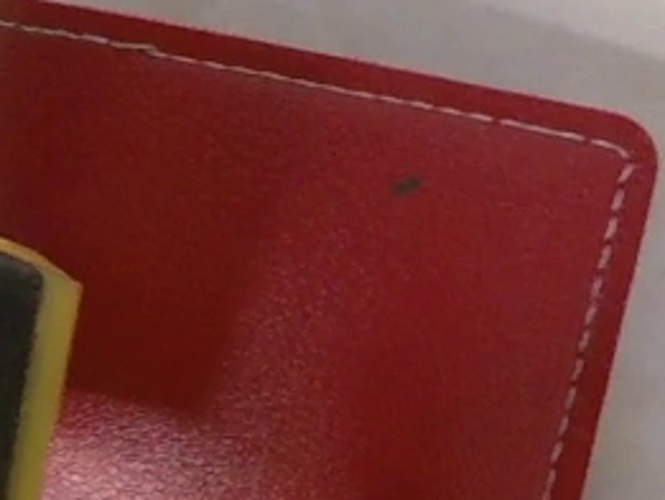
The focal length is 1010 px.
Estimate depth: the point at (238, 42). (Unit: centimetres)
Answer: 9.9 centimetres
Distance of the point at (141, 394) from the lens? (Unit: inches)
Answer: 4.1 inches
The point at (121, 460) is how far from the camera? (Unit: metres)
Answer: 0.106 metres
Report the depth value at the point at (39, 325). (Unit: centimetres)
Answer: 6.6 centimetres
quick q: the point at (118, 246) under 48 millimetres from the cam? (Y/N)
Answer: N
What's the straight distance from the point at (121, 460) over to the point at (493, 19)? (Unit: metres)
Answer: 0.063 metres
